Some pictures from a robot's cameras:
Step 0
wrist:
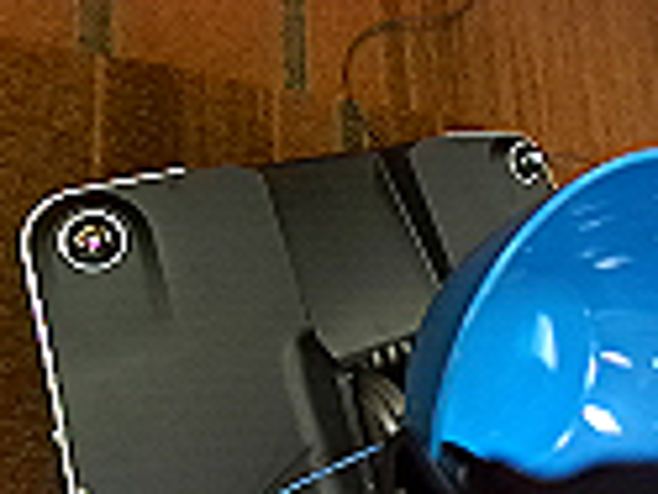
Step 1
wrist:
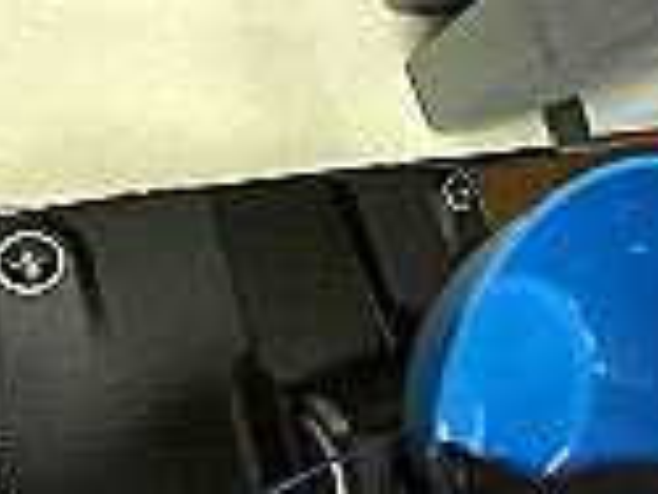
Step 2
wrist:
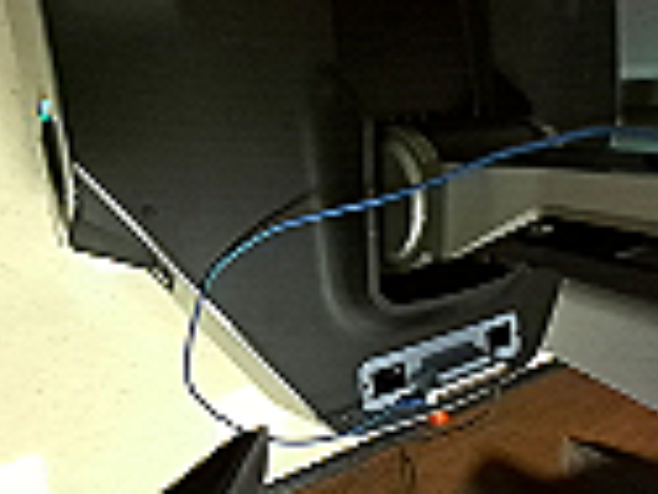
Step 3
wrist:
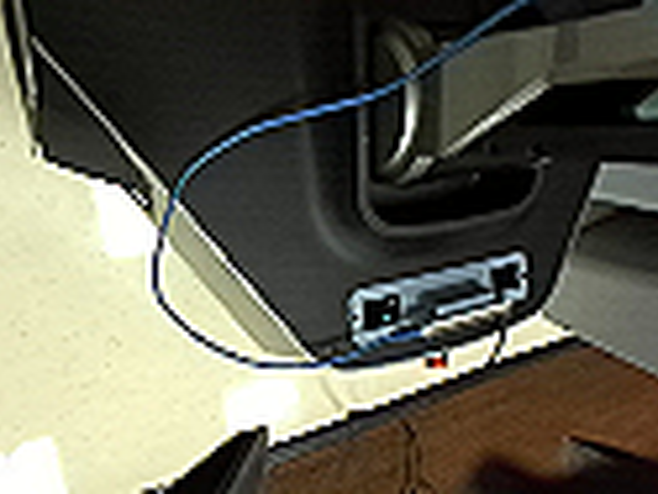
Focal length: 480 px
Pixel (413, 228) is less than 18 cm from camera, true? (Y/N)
N
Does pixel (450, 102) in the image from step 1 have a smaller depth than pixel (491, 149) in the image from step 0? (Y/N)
N
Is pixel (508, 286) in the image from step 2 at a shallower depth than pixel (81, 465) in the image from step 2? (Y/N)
Y
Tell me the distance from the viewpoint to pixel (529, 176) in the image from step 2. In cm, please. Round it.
31 cm
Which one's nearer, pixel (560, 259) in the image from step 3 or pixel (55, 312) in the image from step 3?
Pixel (560, 259) in the image from step 3
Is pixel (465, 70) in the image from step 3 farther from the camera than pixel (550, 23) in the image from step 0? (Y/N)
N
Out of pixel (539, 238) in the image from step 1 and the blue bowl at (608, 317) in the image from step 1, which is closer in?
Pixel (539, 238) in the image from step 1
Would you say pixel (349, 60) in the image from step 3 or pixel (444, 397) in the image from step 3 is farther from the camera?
Pixel (444, 397) in the image from step 3
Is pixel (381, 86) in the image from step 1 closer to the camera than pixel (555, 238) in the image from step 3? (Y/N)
N
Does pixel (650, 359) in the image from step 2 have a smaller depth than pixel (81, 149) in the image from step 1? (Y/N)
N
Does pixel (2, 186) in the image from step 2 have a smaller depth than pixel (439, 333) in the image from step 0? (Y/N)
N
